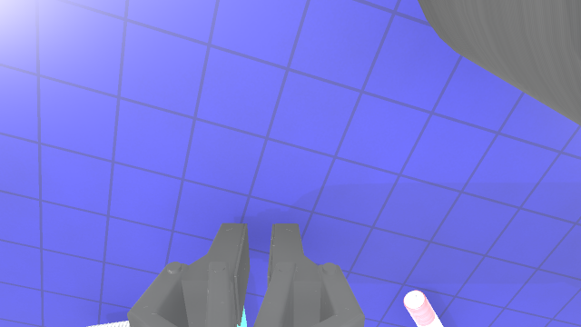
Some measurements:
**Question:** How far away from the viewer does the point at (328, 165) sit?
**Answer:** 14.8cm

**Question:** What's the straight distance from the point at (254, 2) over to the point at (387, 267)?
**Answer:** 12.6cm

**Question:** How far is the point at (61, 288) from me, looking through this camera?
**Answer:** 18.1cm

